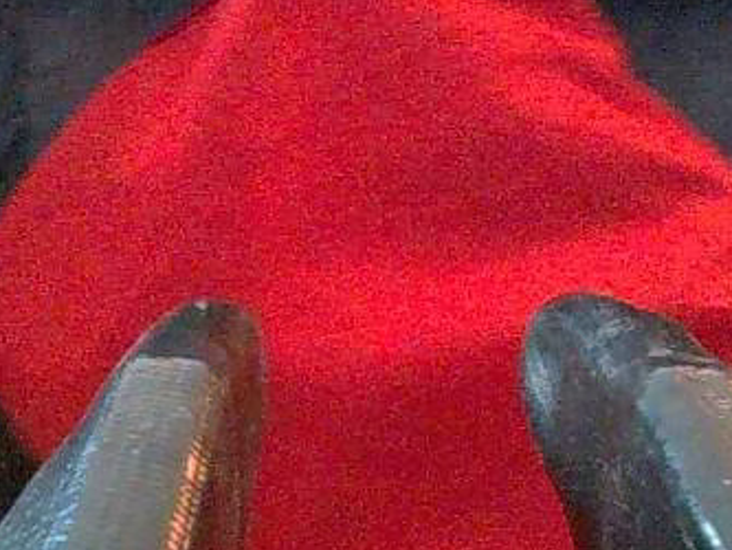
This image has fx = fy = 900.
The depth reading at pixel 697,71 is 46.4 centimetres.
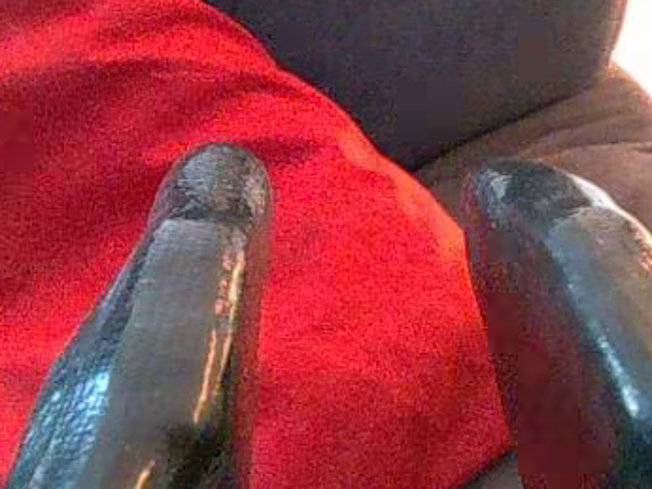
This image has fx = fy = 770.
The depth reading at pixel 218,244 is 6.9 centimetres.
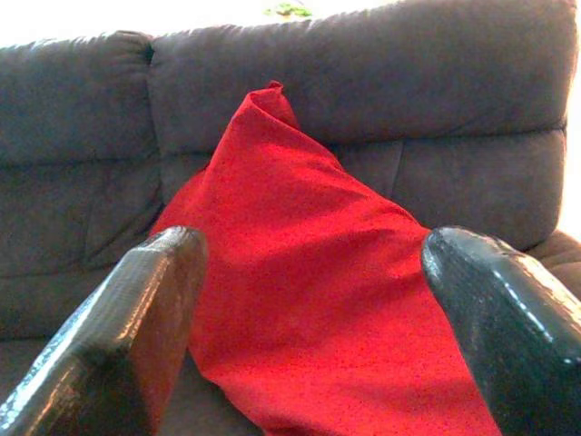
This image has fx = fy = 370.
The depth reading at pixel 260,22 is 58.5 centimetres.
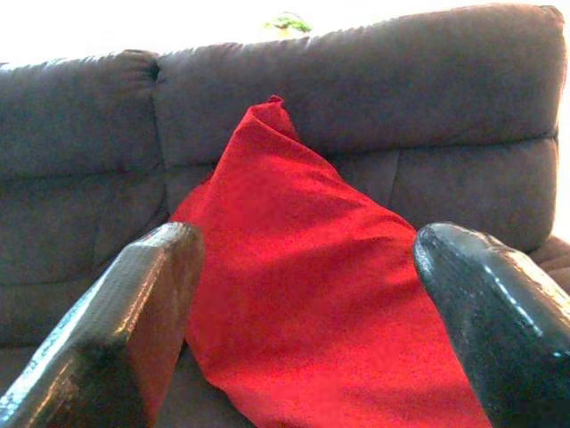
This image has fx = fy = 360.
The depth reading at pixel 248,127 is 53.7 centimetres.
